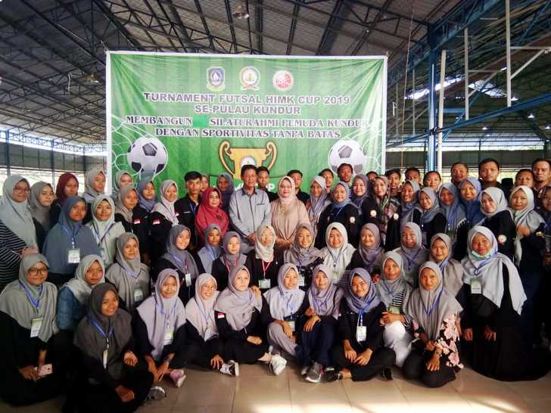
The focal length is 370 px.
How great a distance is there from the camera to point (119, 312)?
2695 millimetres

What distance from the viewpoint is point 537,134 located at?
2088 centimetres

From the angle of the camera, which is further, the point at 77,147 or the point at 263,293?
the point at 77,147

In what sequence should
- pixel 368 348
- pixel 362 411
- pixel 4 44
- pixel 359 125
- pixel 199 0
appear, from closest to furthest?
1. pixel 362 411
2. pixel 368 348
3. pixel 359 125
4. pixel 199 0
5. pixel 4 44

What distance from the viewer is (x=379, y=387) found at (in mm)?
2719

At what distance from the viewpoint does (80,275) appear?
2.80 meters

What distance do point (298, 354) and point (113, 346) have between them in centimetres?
139

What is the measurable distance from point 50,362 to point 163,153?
286 cm

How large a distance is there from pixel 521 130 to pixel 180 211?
2450 cm

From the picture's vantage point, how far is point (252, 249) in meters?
3.72

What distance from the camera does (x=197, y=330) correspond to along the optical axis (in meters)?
2.99

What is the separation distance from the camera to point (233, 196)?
3.89 m

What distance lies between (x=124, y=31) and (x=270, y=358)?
11472mm

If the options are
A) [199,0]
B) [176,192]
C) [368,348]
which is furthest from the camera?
[199,0]

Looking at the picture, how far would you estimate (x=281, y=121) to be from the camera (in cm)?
491

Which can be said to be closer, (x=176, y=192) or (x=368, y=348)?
(x=368, y=348)

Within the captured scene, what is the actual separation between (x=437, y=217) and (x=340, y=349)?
1538mm

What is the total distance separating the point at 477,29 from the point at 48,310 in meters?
6.99

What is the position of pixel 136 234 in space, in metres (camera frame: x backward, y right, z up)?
(-3.54, -1.32, -0.27)

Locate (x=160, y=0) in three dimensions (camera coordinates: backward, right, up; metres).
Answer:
(-8.59, -2.65, 4.74)

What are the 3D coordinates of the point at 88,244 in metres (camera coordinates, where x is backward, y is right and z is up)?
(-3.05, -1.53, -0.31)

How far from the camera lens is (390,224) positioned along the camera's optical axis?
3.72 meters

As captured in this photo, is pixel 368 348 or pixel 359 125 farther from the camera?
pixel 359 125
